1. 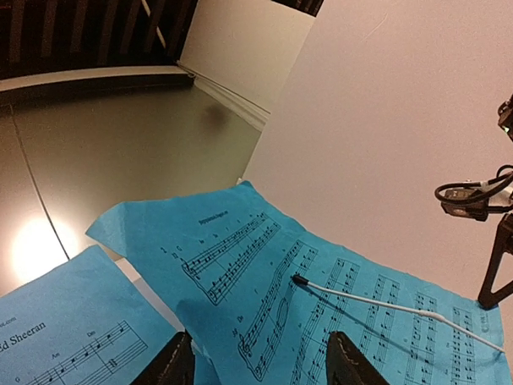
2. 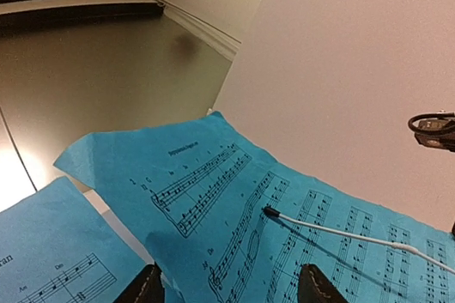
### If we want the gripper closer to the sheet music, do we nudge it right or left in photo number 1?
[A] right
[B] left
B

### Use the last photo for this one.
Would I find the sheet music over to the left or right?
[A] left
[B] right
A

